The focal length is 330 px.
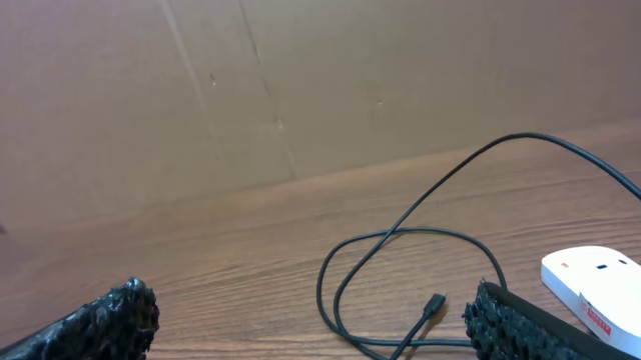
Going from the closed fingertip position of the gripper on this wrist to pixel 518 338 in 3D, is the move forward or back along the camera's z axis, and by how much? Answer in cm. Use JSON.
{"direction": "back", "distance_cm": 2.0}

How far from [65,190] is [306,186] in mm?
601

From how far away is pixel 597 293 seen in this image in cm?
23.8

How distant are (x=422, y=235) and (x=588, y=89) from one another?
0.406 m

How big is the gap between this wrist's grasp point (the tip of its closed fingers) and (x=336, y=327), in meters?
0.237

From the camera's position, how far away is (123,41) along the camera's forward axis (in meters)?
0.608

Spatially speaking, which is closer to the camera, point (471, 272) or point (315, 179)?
point (471, 272)

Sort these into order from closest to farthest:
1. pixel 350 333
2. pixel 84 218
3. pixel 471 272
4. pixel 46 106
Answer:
1. pixel 350 333
2. pixel 471 272
3. pixel 46 106
4. pixel 84 218

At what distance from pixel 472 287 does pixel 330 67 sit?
42.0 centimetres

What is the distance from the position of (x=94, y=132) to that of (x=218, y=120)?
289 millimetres

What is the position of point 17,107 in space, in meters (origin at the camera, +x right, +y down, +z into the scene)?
(-0.649, -0.155, 0.697)

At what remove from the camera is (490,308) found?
86 millimetres

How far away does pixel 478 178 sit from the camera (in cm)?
48.4

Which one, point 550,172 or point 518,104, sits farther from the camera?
point 518,104

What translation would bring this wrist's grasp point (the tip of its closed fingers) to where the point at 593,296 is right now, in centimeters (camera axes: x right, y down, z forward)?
(20.2, 5.1, 14.1)

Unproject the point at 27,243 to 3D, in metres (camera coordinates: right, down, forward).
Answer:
(-0.679, 0.152, 0.753)

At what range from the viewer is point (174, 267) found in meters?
0.489

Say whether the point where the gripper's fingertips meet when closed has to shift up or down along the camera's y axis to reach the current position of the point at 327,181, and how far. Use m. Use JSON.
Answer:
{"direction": "up", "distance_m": 0.030}

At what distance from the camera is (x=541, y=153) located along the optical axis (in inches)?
19.57

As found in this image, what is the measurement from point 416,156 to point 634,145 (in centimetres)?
30.4

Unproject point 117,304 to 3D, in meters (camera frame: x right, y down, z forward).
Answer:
(-0.048, 0.030, 0.077)

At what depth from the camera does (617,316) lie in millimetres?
211

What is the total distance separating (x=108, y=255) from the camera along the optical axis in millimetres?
584

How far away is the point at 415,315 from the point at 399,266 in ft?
0.228

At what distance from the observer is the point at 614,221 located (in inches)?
13.26

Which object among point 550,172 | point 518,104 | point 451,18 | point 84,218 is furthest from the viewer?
point 84,218
